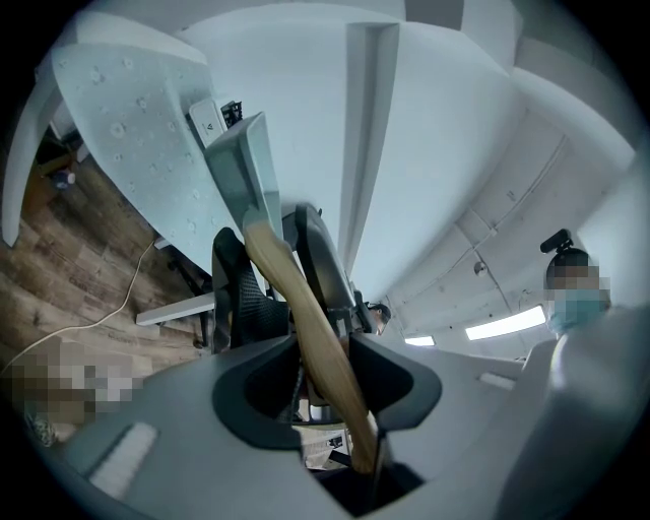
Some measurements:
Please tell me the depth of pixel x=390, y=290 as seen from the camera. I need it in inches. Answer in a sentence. Relative to the camera, pixel x=390, y=290 sits at a depth of 141 in.
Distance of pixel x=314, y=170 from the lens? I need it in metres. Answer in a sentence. The camera is separated from pixel x=314, y=170 by 0.82 m.
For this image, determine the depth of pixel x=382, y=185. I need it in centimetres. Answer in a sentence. The estimated depth of pixel x=382, y=185 from the camera is 86 cm.
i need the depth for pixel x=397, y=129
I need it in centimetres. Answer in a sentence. From where the picture was taken, pixel x=397, y=129 is about 57 cm away.
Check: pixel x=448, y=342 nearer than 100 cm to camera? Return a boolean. false
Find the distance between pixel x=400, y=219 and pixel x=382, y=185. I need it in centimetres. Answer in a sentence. The segment joining pixel x=400, y=219 and pixel x=382, y=185 has a length of 50 cm.
